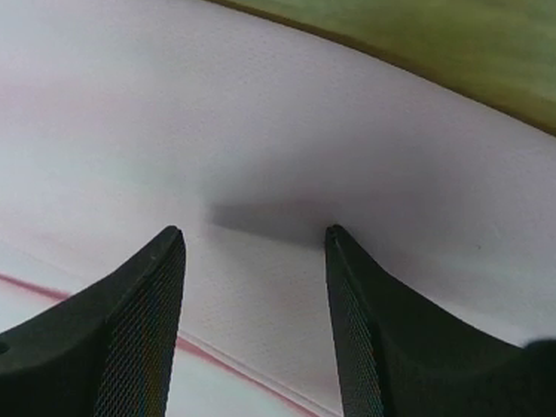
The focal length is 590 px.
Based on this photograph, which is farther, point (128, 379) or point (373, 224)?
point (373, 224)

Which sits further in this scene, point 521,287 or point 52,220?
point 52,220

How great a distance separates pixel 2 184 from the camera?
0.18m

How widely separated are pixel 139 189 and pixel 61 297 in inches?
2.33

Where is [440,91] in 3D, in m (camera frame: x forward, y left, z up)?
(0.125, -0.035, 0.026)

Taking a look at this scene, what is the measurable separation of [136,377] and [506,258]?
8.7 centimetres

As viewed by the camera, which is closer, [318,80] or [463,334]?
[463,334]

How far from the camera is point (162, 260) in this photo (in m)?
0.12

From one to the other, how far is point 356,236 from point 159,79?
0.207ft

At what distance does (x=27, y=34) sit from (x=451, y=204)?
0.381ft

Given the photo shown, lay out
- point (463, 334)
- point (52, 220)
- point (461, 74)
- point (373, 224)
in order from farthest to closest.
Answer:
1. point (52, 220)
2. point (373, 224)
3. point (461, 74)
4. point (463, 334)

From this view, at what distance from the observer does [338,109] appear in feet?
0.43

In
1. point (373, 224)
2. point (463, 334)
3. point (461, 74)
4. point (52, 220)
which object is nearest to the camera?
point (463, 334)

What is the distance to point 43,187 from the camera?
175 millimetres

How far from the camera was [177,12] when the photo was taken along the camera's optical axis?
13.5 centimetres

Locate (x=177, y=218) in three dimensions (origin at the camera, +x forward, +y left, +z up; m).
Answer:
(0.163, 0.028, -0.003)

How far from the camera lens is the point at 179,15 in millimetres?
135

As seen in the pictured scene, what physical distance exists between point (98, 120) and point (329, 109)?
0.07 m

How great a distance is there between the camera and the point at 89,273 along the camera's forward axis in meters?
0.19

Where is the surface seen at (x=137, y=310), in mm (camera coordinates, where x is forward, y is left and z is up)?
(101, 24, -17)

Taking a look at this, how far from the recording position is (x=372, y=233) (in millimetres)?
146

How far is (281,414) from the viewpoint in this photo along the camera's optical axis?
0.19 m
